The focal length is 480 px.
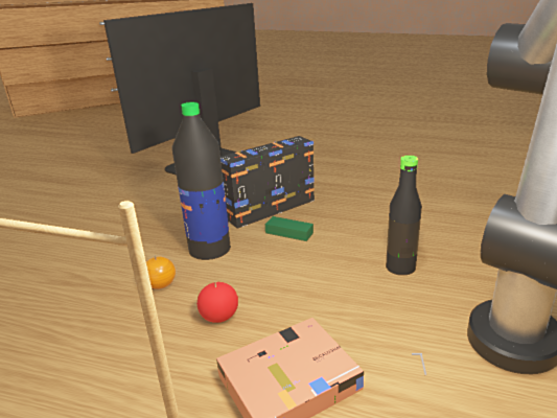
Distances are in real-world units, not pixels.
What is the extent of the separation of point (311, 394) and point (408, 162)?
42.0 centimetres

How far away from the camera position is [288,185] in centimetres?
115.4

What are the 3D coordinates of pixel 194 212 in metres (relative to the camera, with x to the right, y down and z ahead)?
(-0.161, 0.007, 0.955)

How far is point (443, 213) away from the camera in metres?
1.125

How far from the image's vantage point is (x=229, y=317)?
0.812 meters

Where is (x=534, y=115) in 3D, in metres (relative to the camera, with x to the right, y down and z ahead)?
(0.990, -0.363, 1.780)

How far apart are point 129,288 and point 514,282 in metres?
0.675

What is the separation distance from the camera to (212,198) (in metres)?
0.948

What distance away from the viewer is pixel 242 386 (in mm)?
655

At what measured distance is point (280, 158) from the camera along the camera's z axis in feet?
3.643

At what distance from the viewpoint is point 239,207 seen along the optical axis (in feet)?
3.593

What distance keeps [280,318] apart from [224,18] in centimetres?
91.6

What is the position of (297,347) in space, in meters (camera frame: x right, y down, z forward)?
(0.029, 0.205, 0.712)

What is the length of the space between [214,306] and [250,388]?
0.177 metres

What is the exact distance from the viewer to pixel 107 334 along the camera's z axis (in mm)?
821

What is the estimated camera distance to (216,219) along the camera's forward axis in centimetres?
97.3
